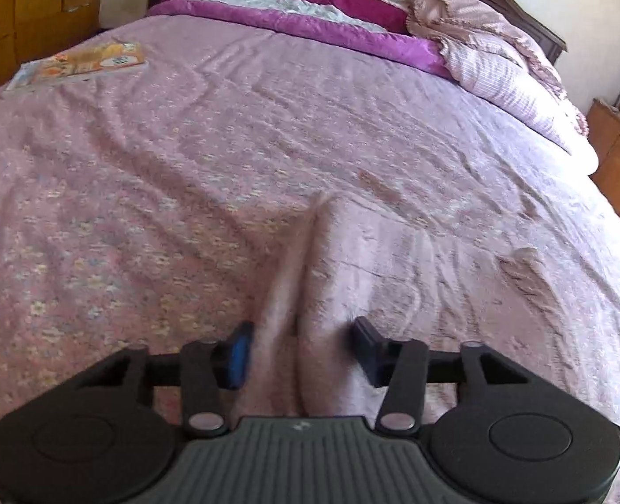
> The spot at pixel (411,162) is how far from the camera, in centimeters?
Approximately 38.5cm
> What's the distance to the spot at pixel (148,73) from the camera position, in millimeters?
Approximately 408mm
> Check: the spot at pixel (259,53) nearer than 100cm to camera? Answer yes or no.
Yes
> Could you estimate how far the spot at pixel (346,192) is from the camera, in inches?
Approximately 11.8in
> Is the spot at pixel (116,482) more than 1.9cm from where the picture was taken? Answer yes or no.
Yes
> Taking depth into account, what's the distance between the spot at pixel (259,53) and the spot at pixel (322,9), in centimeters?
Approximately 67.4cm
